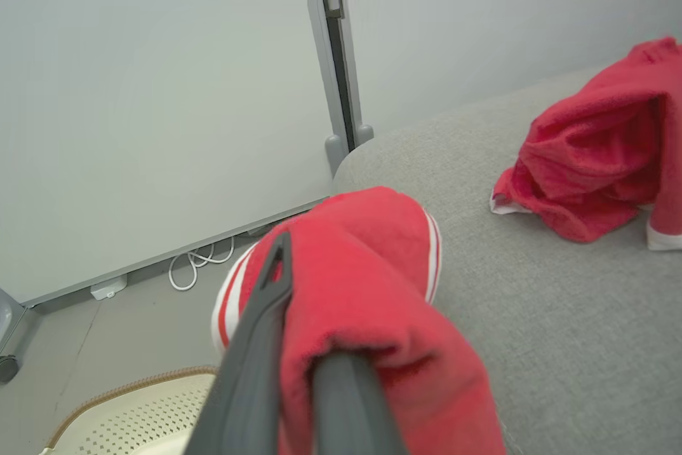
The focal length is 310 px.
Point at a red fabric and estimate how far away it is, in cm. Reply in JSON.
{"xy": [614, 153], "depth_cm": 17.5}
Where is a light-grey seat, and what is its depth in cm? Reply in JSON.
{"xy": [577, 315], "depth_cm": 18.0}
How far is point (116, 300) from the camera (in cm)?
84.8
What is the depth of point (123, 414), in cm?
47.1
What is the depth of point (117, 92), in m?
0.59
